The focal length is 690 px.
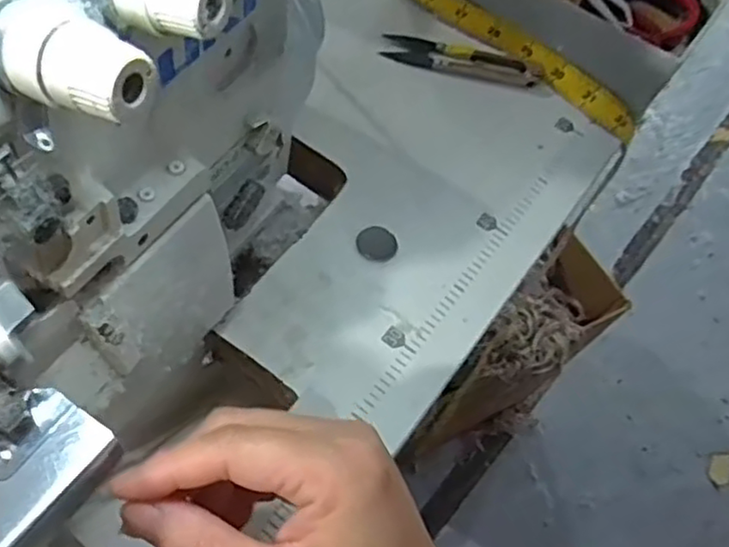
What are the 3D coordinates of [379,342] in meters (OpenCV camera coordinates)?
(0.006, 0.037, 0.370)

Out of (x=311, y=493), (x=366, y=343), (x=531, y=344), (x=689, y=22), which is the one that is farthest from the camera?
(x=531, y=344)

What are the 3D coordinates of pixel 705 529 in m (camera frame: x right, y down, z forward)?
(0.505, 0.395, 1.156)

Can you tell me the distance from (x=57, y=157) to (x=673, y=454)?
1.215 metres

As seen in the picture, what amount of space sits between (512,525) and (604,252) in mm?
584

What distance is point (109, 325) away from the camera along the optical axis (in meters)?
0.254

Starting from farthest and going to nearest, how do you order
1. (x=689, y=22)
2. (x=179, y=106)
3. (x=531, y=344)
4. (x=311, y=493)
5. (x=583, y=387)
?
(x=583, y=387) > (x=531, y=344) > (x=689, y=22) > (x=179, y=106) > (x=311, y=493)

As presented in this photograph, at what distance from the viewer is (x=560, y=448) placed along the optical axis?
46.59 inches

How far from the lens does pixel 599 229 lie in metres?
1.453

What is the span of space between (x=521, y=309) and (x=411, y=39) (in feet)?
1.530

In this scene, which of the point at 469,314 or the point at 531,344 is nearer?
the point at 469,314

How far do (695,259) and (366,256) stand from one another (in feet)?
4.060

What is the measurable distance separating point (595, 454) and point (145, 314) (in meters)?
1.058

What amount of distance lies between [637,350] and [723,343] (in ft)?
0.545

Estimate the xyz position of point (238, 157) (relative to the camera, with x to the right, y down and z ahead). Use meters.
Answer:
(-0.061, -0.055, 0.329)

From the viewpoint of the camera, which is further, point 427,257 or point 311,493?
point 427,257

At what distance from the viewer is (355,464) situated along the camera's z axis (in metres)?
0.221

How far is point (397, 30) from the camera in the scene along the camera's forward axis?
49.4 centimetres

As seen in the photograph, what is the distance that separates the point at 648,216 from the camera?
149.9 centimetres

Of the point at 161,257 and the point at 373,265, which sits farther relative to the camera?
the point at 373,265

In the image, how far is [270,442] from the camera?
0.720ft

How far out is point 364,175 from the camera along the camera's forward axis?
0.425 metres

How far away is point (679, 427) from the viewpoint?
125.9cm
